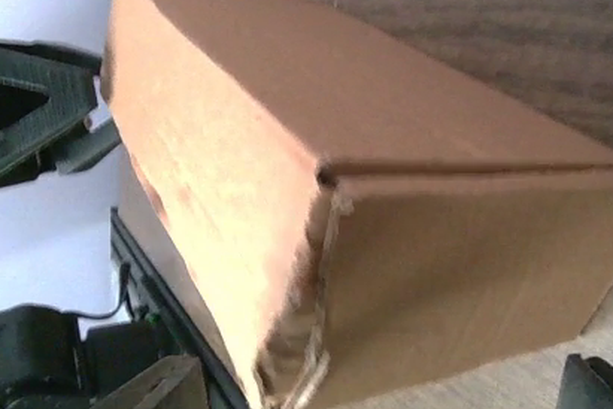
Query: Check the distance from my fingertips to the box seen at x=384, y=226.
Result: 2.7cm
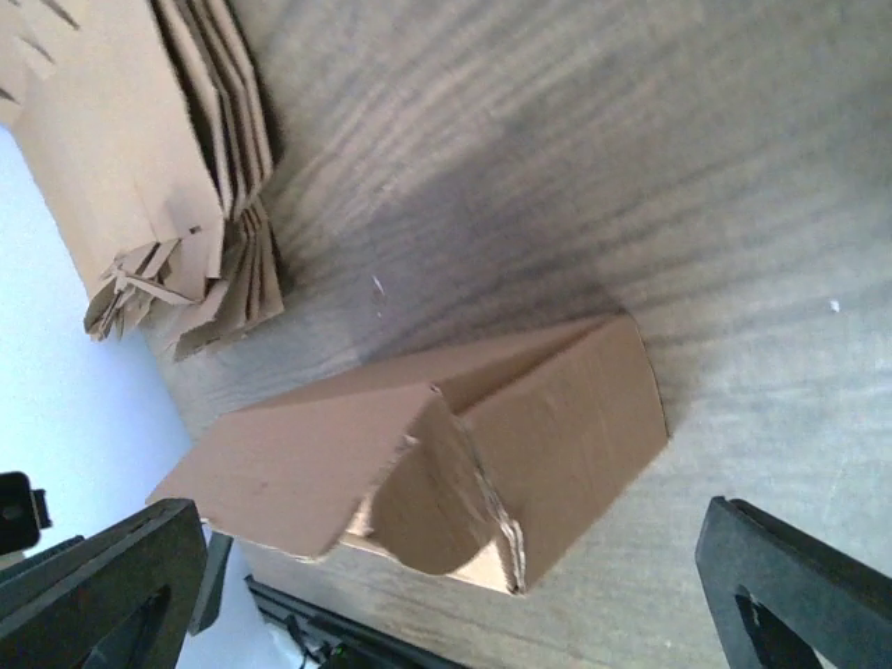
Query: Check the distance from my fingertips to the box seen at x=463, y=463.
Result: 4.0cm
